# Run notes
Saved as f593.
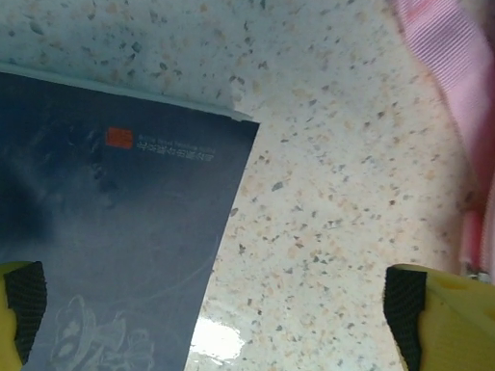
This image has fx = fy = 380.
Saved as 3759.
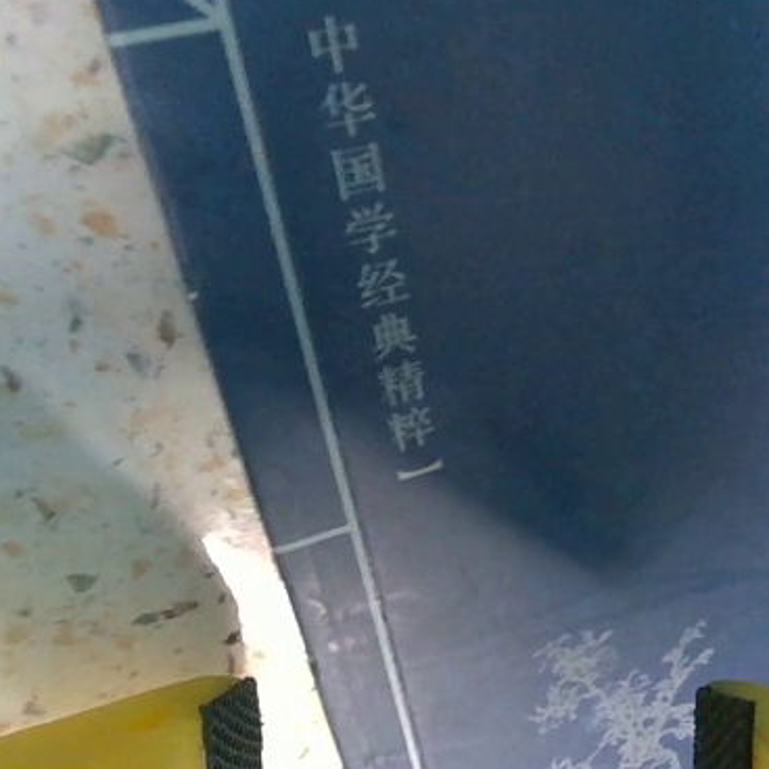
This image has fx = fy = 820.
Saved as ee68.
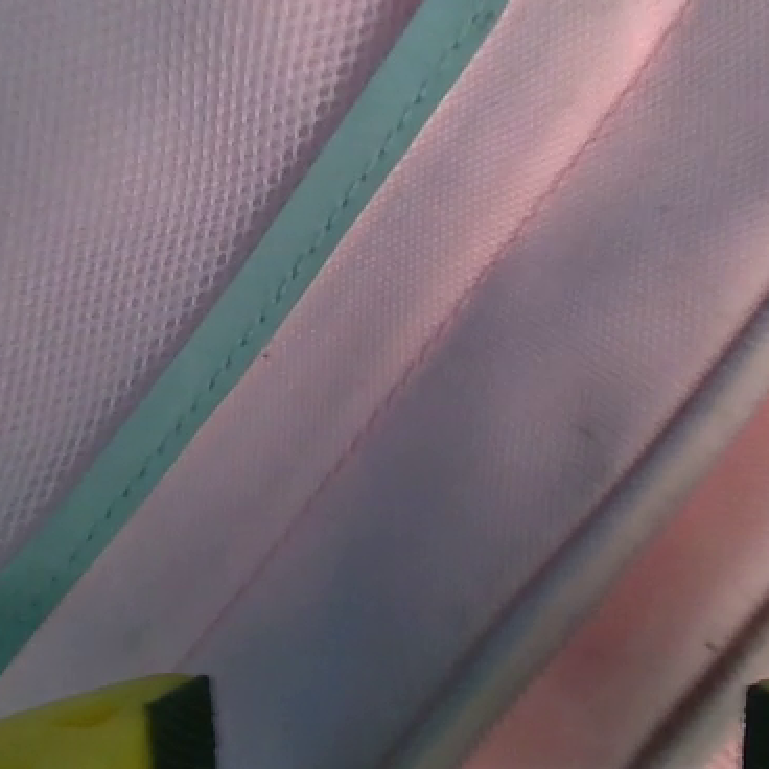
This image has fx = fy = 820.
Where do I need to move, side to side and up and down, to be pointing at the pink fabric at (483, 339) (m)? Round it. 0.00m to the right / 0.03m up
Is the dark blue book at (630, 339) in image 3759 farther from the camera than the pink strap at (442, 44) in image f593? Nope
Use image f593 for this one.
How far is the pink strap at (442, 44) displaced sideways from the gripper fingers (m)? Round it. 0.09m to the right
